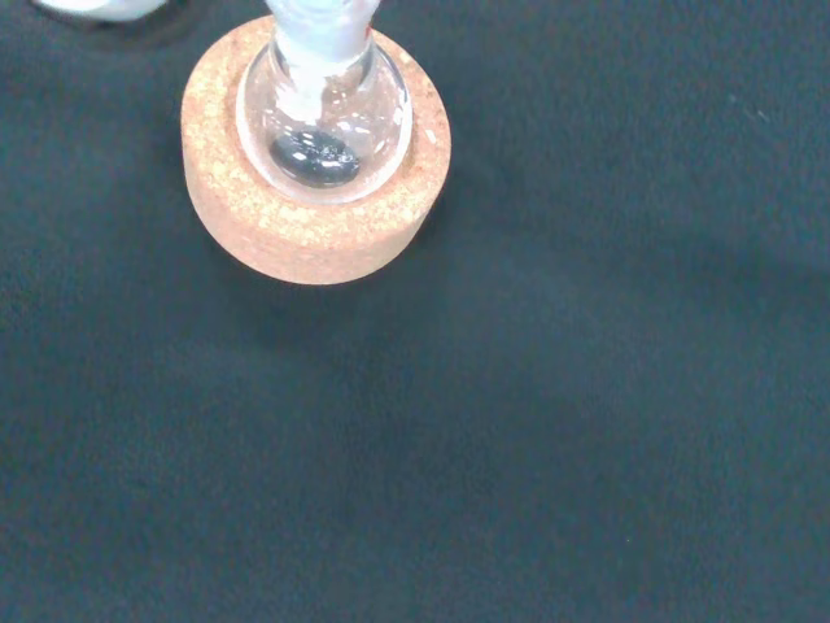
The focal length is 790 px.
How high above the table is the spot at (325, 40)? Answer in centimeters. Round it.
~7 cm

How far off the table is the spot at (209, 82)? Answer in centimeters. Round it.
~3 cm

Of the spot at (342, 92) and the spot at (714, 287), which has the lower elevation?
the spot at (714, 287)

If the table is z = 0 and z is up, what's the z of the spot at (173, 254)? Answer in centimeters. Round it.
~0 cm

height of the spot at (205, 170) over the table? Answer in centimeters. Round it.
~3 cm

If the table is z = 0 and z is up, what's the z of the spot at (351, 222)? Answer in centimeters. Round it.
~3 cm

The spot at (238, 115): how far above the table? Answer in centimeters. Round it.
~3 cm

